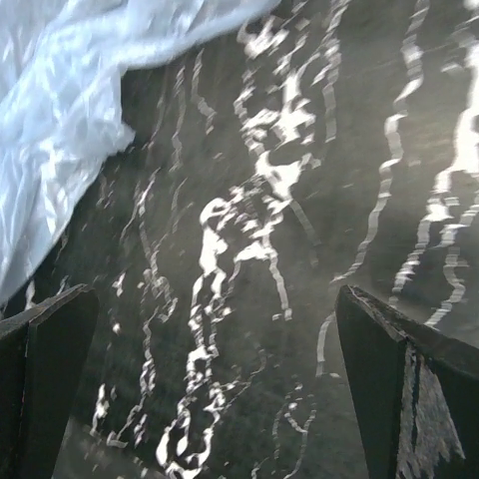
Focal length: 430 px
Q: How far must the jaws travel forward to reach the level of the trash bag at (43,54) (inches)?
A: ~8.1 inches
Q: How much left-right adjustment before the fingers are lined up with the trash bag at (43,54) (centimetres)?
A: 12.0 centimetres to the left
